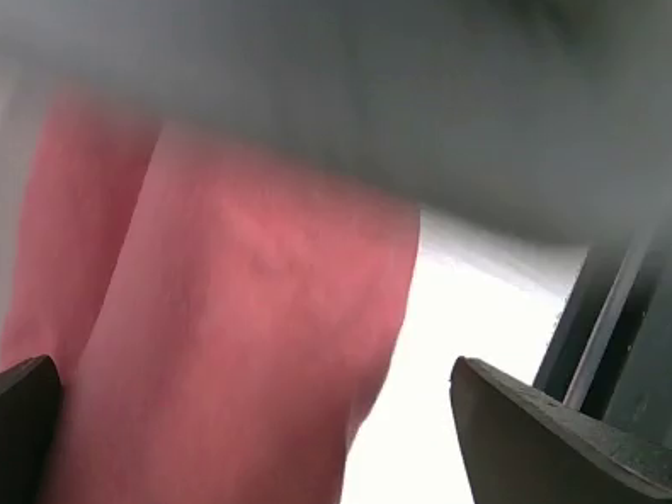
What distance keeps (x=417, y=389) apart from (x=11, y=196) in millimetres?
144

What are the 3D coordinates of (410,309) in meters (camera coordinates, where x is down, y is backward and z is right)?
(0.019, -0.230, 0.025)

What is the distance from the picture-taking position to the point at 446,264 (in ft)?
0.776

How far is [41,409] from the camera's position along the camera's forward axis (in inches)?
5.20

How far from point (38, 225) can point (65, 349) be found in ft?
0.100

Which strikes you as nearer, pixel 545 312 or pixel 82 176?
pixel 82 176

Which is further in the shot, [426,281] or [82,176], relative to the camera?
[426,281]

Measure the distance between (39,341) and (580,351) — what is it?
208 millimetres

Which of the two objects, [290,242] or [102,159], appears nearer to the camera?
[290,242]

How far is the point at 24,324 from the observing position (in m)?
0.147

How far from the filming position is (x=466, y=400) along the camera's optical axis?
14.3 centimetres

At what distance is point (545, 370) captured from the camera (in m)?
0.262

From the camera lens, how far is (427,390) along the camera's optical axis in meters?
0.234

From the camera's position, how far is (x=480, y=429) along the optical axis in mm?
133

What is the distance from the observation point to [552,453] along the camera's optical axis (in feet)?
0.334

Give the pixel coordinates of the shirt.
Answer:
(203, 438)

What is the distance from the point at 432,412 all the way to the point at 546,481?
0.439 feet

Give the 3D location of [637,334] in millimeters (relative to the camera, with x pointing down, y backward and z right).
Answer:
(34, -284, 122)
